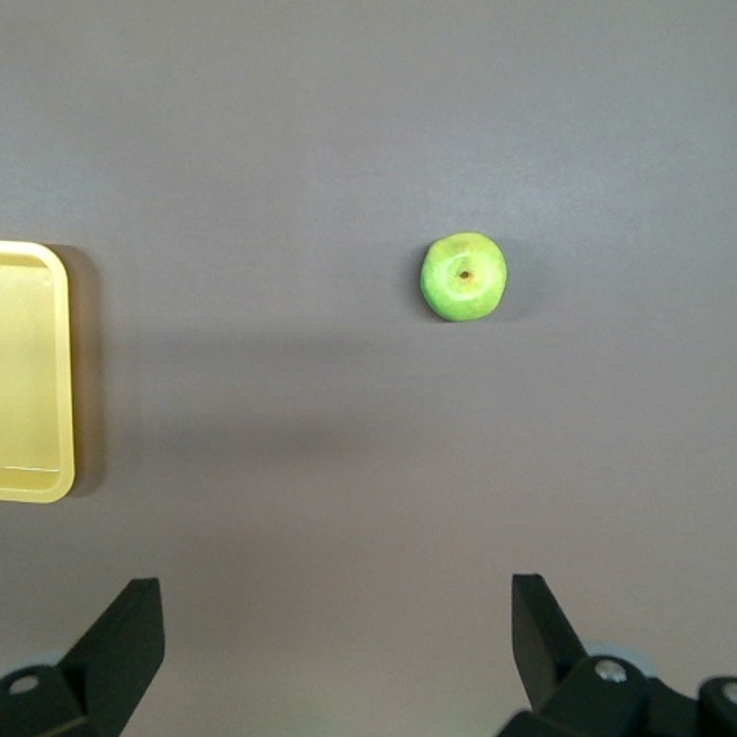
Operator question: is the apple near (462,278) on the right of the gripper? Write None for anything that's not in the picture.
=> yes
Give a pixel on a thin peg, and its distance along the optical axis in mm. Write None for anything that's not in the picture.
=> None
